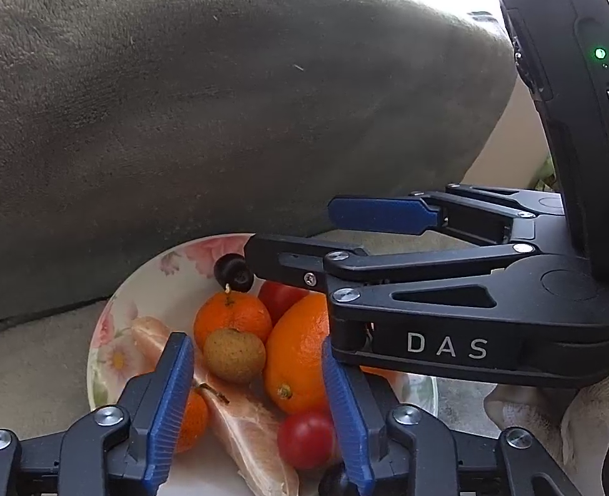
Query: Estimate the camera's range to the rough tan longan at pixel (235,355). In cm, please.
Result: 15.9 centimetres
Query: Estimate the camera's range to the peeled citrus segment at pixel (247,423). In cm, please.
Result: 14.7 centimetres
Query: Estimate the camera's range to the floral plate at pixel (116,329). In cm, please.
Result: 17.0 centimetres
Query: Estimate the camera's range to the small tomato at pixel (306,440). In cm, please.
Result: 13.8 centimetres
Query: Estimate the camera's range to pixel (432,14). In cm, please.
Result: 21.5 centimetres
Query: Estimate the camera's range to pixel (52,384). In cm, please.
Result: 16.1 centimetres
